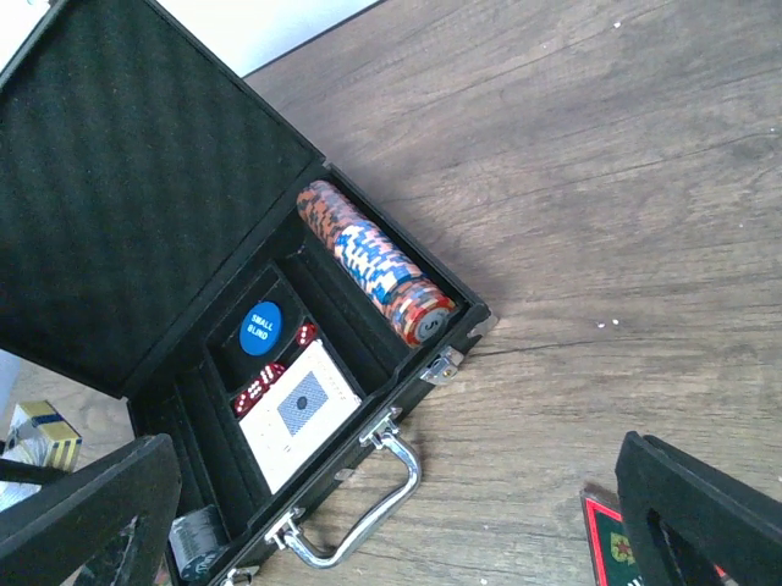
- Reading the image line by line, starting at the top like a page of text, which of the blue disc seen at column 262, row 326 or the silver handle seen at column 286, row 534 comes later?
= the silver handle
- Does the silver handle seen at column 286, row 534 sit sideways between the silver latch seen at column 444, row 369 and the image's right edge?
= no
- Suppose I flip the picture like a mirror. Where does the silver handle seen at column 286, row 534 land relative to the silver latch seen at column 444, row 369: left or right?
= right
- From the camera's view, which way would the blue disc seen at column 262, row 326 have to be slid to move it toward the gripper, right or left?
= right
